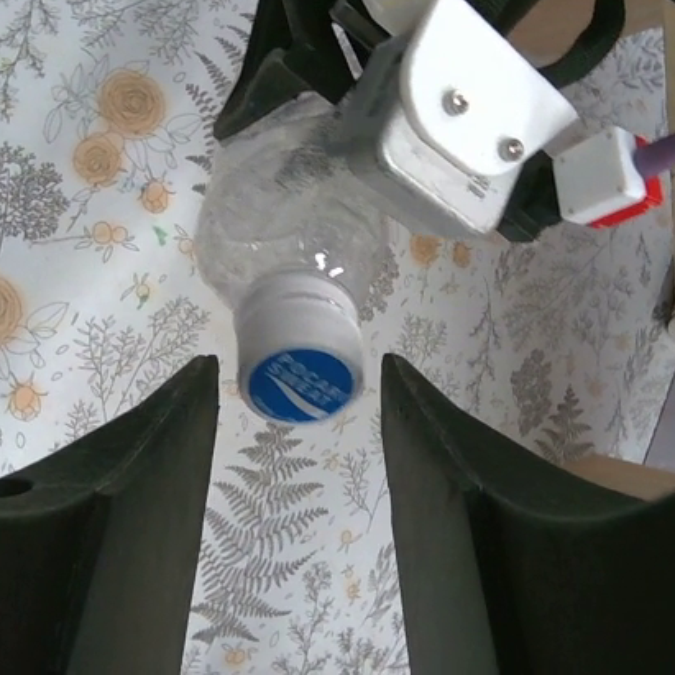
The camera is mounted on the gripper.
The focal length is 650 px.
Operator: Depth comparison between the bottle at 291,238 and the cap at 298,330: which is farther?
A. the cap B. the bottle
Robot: B. the bottle
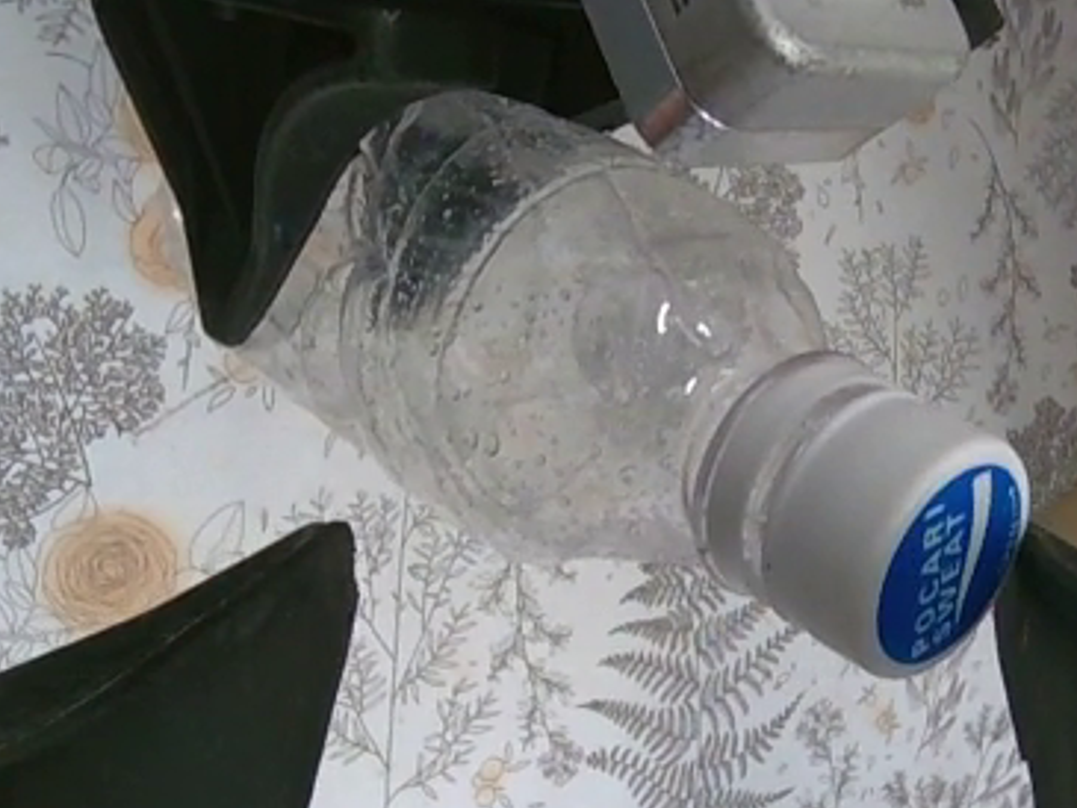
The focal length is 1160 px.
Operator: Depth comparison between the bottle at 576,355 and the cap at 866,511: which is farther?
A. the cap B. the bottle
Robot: B. the bottle
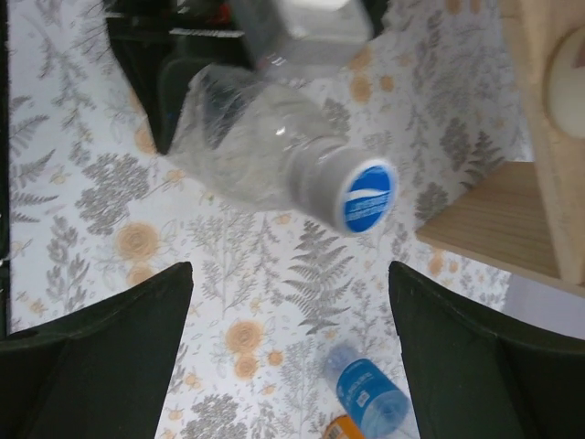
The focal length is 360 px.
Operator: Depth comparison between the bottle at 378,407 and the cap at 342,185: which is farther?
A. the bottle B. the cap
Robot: A. the bottle
